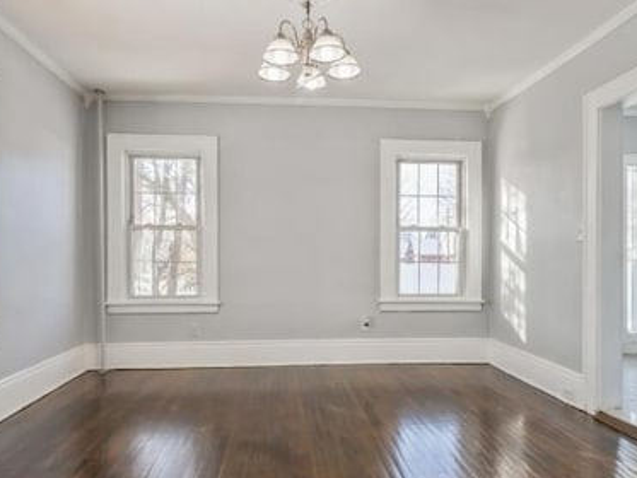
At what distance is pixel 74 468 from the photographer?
2.75m

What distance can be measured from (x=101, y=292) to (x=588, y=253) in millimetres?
4415

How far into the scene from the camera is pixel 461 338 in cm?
564

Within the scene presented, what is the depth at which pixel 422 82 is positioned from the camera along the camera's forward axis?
5.07 metres

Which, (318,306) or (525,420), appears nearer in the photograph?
(525,420)

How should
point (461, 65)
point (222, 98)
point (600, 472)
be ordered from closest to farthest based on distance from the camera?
point (600, 472) < point (461, 65) < point (222, 98)

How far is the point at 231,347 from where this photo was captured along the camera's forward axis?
5.40 m

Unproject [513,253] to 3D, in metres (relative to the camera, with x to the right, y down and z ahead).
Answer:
(1.91, 0.15, 5.17)

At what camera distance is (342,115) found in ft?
18.5

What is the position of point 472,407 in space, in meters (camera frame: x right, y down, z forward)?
(1.17, 1.29, 3.95)

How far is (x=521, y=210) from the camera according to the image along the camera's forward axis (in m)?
5.02

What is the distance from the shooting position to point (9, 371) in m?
3.76

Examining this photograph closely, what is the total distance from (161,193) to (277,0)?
8.77ft

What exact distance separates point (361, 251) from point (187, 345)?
2067 millimetres

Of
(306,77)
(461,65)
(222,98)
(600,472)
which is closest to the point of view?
(600,472)

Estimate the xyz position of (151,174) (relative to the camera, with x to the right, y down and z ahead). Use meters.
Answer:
(-1.73, -0.65, 5.47)

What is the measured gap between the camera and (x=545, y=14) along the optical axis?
3.65 m

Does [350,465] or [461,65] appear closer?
[350,465]

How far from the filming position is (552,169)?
4.48m

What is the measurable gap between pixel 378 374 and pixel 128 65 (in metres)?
3.59

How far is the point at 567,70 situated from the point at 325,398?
327cm

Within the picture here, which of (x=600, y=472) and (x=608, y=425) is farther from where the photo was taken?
(x=608, y=425)

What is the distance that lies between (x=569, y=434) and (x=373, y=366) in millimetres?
2320
